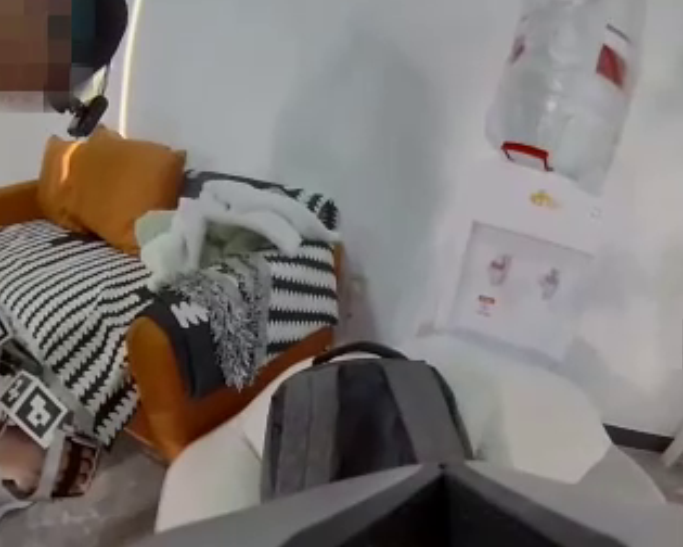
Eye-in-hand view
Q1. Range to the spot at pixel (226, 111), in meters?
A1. Estimated at 1.068 meters.

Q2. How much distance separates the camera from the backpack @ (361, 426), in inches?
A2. Somewhere near 17.0 inches.

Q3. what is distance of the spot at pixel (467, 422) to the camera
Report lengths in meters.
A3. About 0.492 meters from the camera.

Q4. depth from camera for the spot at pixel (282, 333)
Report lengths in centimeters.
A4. 69.7 centimeters from the camera.

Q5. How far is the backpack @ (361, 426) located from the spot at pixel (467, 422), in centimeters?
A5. It's about 20.0 centimeters.

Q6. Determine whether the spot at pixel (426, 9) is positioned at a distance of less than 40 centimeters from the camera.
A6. Nope

